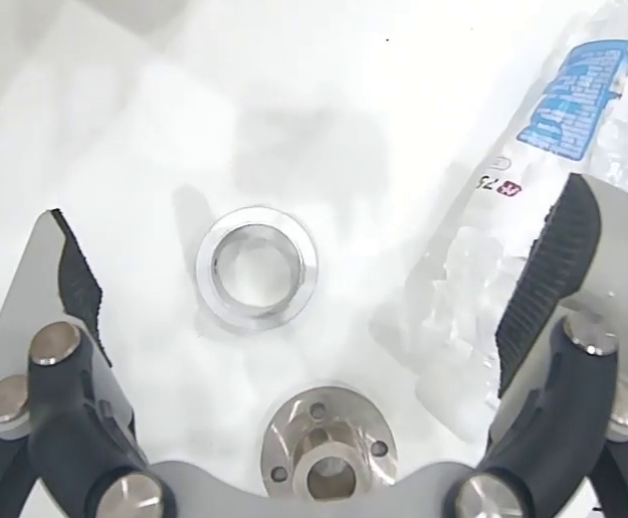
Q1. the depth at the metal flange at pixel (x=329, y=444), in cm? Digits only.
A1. 20

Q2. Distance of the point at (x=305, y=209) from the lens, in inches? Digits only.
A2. 8

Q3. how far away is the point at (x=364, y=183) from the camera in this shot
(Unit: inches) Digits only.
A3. 8

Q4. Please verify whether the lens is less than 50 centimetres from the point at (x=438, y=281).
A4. yes

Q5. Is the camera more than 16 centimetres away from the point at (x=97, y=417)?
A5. no

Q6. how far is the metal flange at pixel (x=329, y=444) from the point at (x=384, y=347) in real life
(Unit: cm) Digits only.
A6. 4

